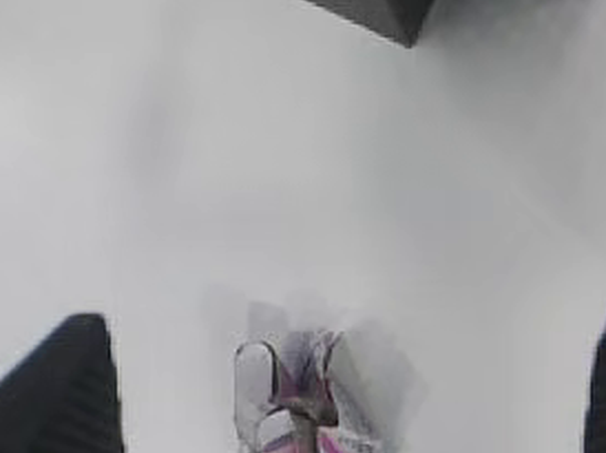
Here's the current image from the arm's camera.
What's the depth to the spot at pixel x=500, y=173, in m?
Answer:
0.31m.
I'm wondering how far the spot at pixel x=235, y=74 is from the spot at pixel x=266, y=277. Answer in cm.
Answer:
6cm.
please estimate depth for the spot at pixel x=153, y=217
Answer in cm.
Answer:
33cm.
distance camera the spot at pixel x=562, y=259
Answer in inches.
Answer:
12in.
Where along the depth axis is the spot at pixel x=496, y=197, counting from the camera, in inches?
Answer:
12in.
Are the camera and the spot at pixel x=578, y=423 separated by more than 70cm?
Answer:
No.
